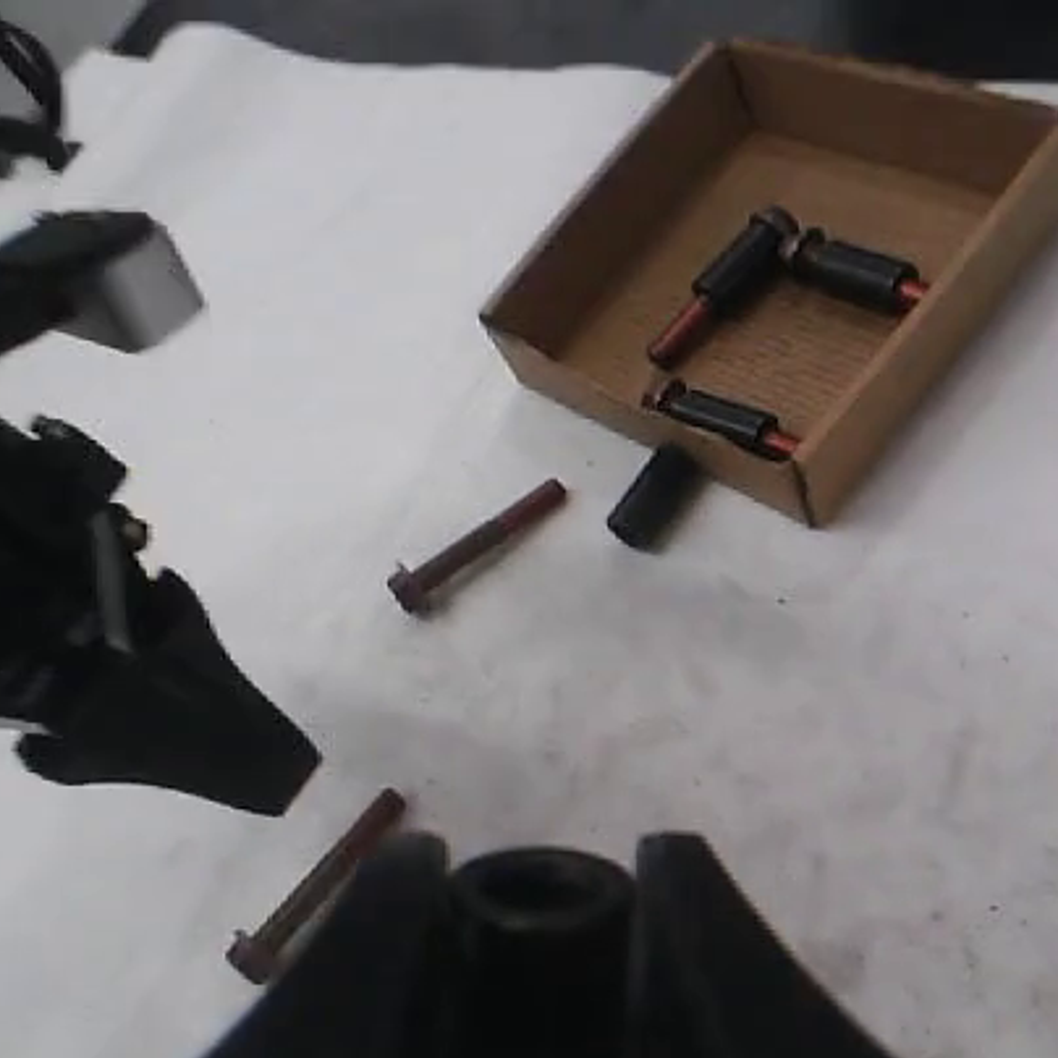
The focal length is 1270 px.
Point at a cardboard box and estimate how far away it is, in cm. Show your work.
Location: (954, 315)
Endpoints: (638, 438), (920, 73)
Span in pixels = √((920 − 638)² + (438 − 73)²) = 461 px
Real span ≈ 16.9 cm
Distance from the camera = focal length × real span ÷ span in pixels = 1270 × 16.9 ÷ 461 = 46.6 cm
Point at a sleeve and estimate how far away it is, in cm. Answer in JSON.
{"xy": [538, 1046], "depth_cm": 10.5}
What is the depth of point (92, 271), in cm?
28.5
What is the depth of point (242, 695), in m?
0.325
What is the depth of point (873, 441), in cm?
42.4
